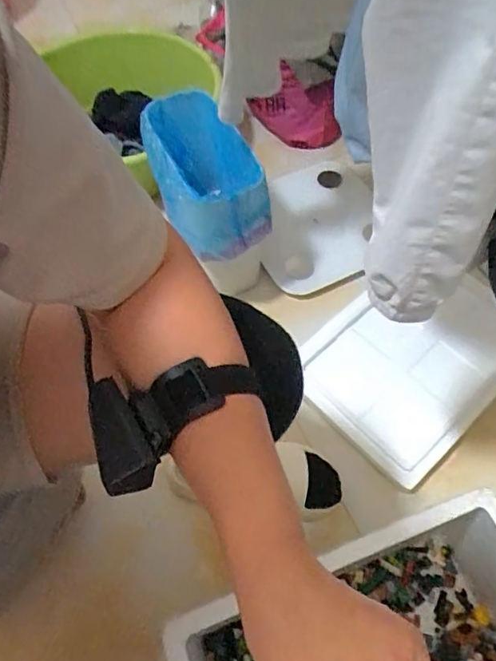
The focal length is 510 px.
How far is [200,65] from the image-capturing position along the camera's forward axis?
1172 millimetres

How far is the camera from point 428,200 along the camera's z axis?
351 mm

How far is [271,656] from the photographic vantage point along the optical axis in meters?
0.239

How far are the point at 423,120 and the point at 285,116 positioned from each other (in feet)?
2.567

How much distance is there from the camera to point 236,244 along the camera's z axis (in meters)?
0.842

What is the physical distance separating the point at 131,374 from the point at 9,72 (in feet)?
0.582

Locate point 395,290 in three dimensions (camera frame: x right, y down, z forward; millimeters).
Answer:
(124, -33, 430)

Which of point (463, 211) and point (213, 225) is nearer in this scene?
point (463, 211)

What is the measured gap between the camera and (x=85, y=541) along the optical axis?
775 mm

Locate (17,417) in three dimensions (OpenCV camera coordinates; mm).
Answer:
(-202, 77, 449)

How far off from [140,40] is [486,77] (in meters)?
1.141

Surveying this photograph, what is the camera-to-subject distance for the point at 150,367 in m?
0.319

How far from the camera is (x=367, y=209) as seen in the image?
1.063 meters

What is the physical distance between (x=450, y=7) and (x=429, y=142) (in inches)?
2.98

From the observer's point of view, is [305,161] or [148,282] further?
[305,161]

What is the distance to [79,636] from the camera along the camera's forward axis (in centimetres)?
70.6

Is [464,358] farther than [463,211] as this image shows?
Yes

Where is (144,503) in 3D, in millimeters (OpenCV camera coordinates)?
(-161, 268, 791)

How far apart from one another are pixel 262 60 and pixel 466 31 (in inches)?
28.09

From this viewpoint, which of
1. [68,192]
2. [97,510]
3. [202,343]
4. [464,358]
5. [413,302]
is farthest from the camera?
[464,358]

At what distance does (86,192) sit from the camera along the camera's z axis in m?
0.300

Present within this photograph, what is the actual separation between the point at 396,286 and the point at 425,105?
5.62 inches

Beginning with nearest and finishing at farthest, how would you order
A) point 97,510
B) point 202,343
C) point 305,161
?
point 202,343 → point 97,510 → point 305,161
